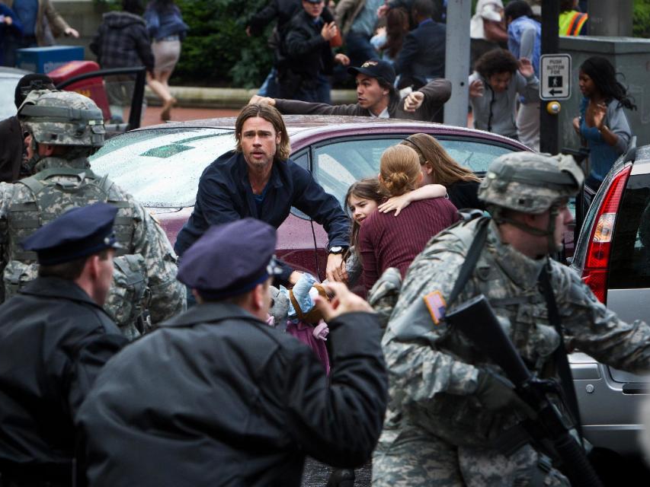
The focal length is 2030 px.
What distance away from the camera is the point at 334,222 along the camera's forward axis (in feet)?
34.7

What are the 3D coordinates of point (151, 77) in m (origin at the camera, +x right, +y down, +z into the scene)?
(-2.47, -2.36, 28.89)

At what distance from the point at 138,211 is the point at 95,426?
329cm

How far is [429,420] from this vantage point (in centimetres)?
611

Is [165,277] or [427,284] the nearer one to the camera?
[427,284]

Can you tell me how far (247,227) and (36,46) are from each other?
2260cm

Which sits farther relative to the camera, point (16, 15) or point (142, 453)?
point (16, 15)

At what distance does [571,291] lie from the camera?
253 inches

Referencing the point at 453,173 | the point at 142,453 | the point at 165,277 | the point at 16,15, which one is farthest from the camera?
the point at 16,15

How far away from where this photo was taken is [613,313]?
659cm

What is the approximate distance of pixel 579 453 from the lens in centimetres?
587

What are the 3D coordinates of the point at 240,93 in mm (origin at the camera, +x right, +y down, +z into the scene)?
(-1439, -2548, 34575)

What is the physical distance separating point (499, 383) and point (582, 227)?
4995 millimetres

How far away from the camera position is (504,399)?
5.79 m

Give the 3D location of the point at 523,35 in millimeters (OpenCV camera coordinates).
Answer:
(2173, -2277, 22194)

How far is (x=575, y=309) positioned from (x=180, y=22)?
2250cm

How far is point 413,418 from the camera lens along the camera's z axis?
6.17 m

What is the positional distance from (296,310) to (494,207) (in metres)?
4.09

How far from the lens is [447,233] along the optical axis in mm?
6370

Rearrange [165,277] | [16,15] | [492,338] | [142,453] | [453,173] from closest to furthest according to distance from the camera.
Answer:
[142,453], [492,338], [165,277], [453,173], [16,15]

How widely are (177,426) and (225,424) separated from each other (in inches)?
4.3

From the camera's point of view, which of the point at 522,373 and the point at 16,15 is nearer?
the point at 522,373

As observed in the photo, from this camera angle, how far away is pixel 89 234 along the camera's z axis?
5694 millimetres
